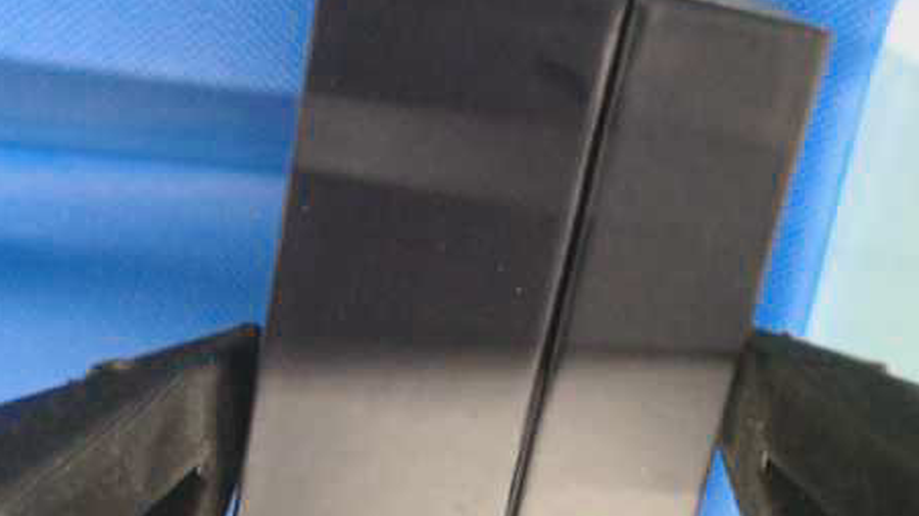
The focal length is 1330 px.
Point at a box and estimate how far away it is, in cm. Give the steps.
Pixel: (511, 190)
Endpoints: (272, 304), (739, 380)
Span in the image = √((739 - 272)² + (380 - 304)²) = 473 px
Actual span ≈ 5.1 cm
Distance from the camera = focal length · actual span / span in the image = 1330 · 5.1 / 473 = 14.3 cm
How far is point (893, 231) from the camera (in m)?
0.223
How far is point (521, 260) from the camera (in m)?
0.140
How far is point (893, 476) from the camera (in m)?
0.108
